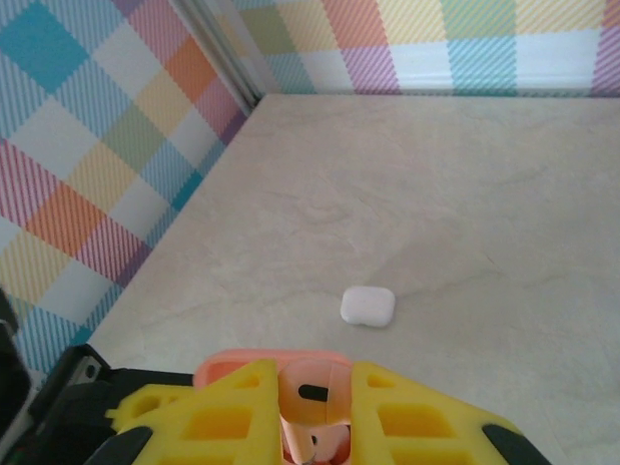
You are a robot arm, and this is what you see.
Which is the more distant of the spot at pixel (172, 349) and the spot at pixel (568, 223)? spot at pixel (172, 349)
Of the two, the spot at pixel (69, 111) and the spot at pixel (590, 246), which one is farther back? spot at pixel (69, 111)
Range to the spot at pixel (106, 134) (centimetres)? Just the number. 63.2
